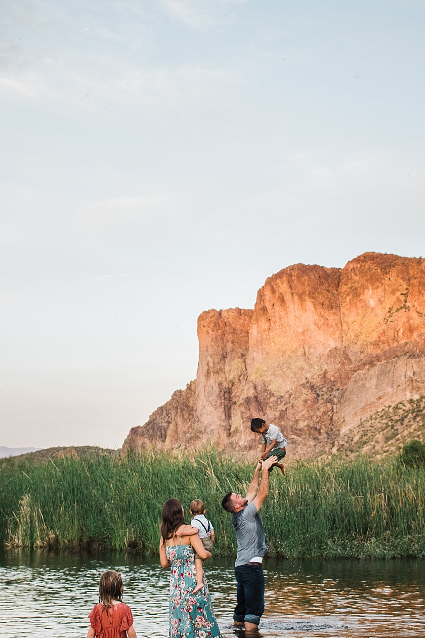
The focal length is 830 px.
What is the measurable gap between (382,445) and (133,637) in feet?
234

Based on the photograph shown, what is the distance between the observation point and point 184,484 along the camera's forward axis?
2038 cm

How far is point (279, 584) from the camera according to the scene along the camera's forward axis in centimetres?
1407

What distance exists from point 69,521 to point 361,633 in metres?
12.4

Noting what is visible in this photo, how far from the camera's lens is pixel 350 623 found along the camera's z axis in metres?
10.0

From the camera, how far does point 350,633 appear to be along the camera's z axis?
936 cm

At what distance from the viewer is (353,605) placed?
37.7 ft

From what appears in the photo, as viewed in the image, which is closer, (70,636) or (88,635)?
(88,635)

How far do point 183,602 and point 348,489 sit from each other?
12.1 meters

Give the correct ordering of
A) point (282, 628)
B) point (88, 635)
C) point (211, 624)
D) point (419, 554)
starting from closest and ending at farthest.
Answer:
point (88, 635)
point (211, 624)
point (282, 628)
point (419, 554)

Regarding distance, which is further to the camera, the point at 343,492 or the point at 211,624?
the point at 343,492

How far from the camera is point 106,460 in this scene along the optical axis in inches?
883

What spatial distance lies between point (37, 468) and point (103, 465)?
2.53 meters

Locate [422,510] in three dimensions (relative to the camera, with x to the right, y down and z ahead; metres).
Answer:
(4.85, 4.43, 19.14)

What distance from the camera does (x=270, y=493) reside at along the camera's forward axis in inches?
758

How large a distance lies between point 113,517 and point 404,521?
6878 mm

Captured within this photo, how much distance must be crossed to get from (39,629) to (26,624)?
0.42 m

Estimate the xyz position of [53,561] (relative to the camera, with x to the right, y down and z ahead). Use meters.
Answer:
(-3.48, 5.32, 18.08)

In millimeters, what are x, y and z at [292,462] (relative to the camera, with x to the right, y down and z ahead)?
(2198, 3958, 22881)

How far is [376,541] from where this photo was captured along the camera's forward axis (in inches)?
726

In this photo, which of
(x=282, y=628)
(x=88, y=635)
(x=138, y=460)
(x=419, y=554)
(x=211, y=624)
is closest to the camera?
(x=88, y=635)

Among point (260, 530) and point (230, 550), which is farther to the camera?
point (230, 550)

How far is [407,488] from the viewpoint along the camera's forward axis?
19.6 m
